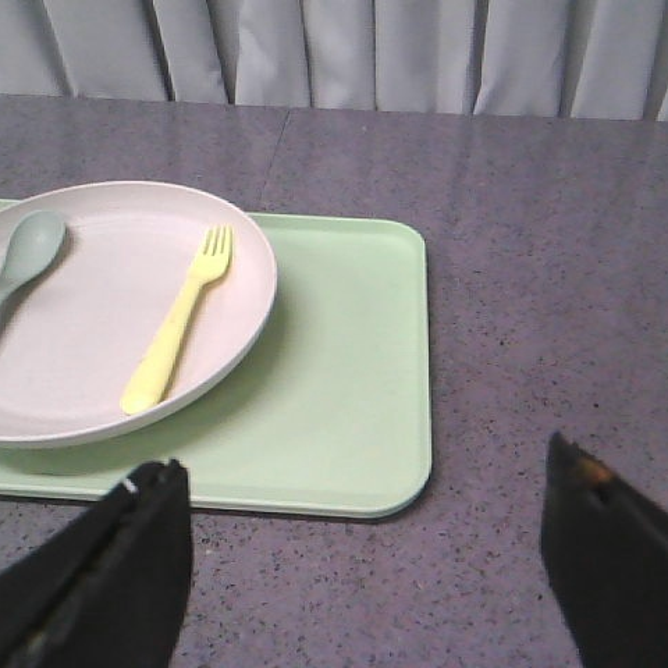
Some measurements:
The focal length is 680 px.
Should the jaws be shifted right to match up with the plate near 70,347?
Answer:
Nope.
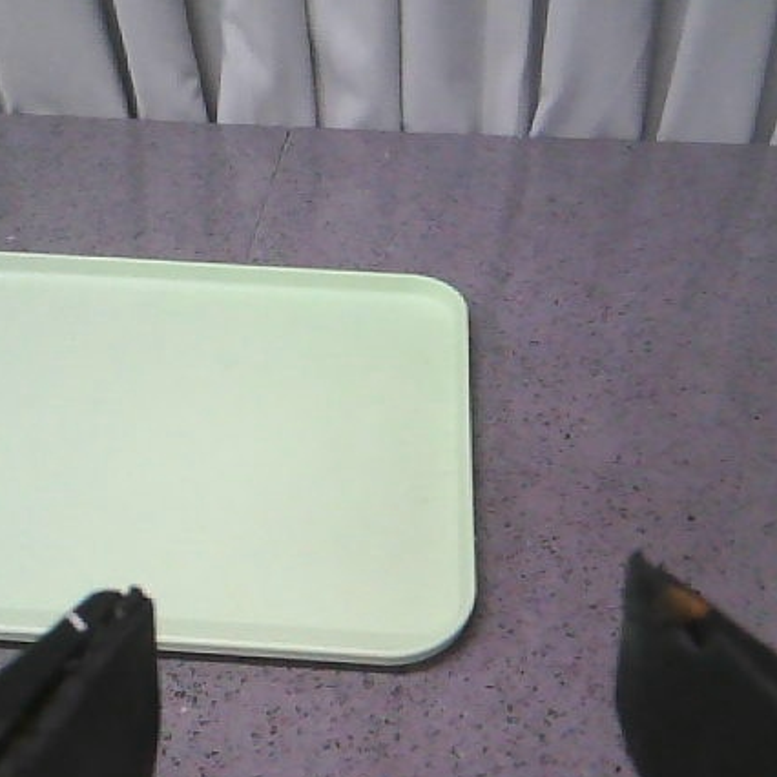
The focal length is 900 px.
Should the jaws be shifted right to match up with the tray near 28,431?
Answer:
Nope.
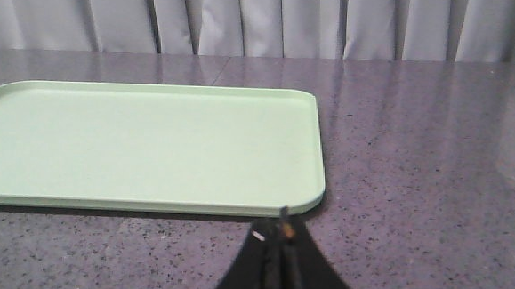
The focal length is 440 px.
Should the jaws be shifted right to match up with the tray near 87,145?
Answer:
Nope.
